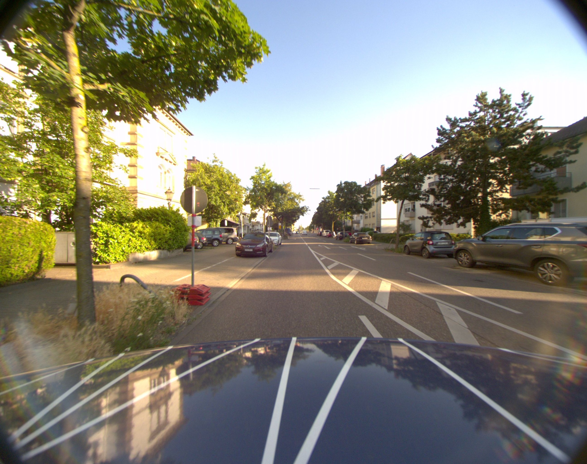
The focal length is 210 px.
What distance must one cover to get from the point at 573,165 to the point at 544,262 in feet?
48.5

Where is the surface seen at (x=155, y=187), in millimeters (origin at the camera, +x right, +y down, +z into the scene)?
(-12644, -4222, 18679)

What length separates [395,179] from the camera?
1430 centimetres

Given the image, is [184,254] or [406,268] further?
[184,254]

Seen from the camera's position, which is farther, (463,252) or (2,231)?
(463,252)

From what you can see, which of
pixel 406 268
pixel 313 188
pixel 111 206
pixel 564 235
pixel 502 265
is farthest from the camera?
pixel 313 188

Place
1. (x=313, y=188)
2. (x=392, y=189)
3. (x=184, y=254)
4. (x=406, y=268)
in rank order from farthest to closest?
(x=313, y=188) > (x=392, y=189) > (x=184, y=254) > (x=406, y=268)

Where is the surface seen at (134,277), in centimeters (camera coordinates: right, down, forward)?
(-546, 148, 702)

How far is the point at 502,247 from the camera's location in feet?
23.4

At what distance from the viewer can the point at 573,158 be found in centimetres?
1387

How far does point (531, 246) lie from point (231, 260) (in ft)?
38.4

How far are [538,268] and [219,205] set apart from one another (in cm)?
2425

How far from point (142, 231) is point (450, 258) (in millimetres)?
16264

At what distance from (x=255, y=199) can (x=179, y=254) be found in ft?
26.0

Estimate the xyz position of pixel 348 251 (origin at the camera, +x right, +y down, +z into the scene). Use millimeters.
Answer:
(4169, 1306, 15889)

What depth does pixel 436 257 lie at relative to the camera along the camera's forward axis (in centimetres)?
1248

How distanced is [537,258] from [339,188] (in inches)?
889

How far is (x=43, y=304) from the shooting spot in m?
4.50

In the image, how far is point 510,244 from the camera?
6886 millimetres

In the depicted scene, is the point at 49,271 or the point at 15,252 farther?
the point at 49,271

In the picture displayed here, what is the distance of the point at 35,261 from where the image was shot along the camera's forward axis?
525cm

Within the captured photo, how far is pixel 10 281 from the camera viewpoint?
4.86 meters

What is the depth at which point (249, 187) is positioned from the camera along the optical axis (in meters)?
18.4
